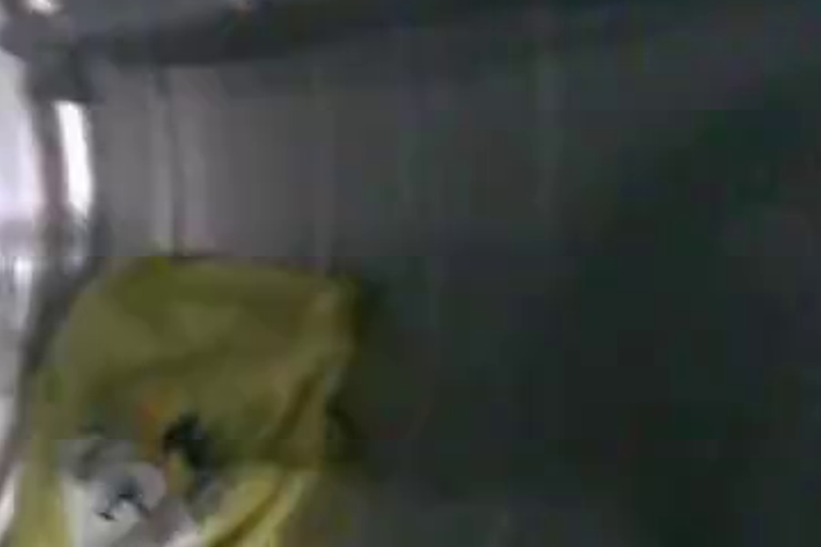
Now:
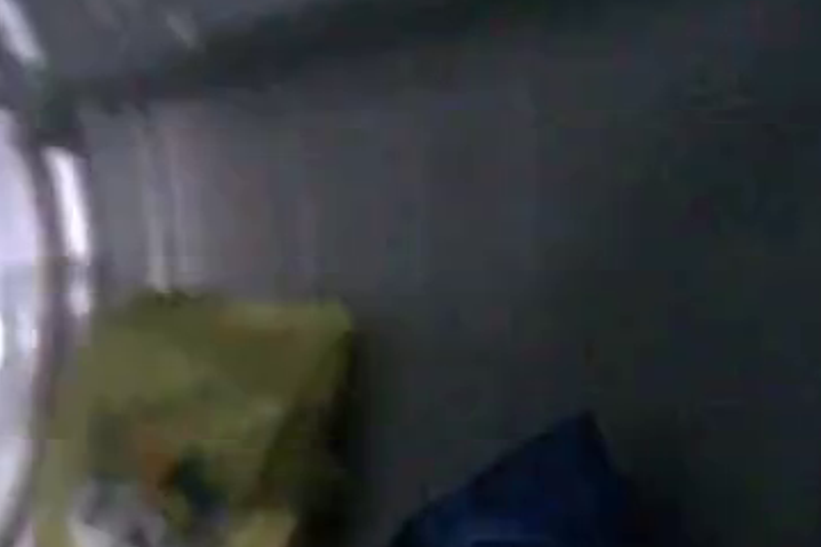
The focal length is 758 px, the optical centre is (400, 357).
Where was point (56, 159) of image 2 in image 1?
[65, 113]
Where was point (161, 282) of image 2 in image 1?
[163, 245]
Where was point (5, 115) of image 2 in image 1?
[16, 64]
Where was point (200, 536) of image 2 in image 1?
[200, 495]
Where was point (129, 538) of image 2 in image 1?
[123, 494]
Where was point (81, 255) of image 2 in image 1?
[80, 213]
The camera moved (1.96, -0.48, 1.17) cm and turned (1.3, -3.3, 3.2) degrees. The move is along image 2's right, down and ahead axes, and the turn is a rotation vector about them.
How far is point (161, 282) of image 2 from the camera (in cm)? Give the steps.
In image 1: (163, 245)
Lens distortion: small
With the camera's turn undone = (163, 245) rotated by (-1.3, 3.3, -3.2) degrees = (205, 276)
Shift in x = 205 - 161 = 44 px
Pixels from centre = 205 - 400 = -195 px
Depth = (focal length * move right - pixels from centre * move ahead) / shift = (758 * 1.96 - (-195) * 1.17) / 44 = (1485.68 - (-228.15)) / 44 = 1713.83 / 44 = 39.0 cm
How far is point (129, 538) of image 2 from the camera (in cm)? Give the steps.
In image 1: (123, 494)
Lens distortion: small
With the camera's turn undone = (123, 494) rotated by (-1.3, 3.3, -3.2) degrees = (179, 523)
Shift in x = 179 - 129 = 50 px
Pixels from centre = 179 - 400 = -221 px
Depth = (focal length * move right - pixels from centre * move ahead) / shift = (758 * 1.96 - (-221) * 1.17) / 50 = (1485.68 - (-258.57)) / 50 = 1744.25 / 50 = 34.9 cm
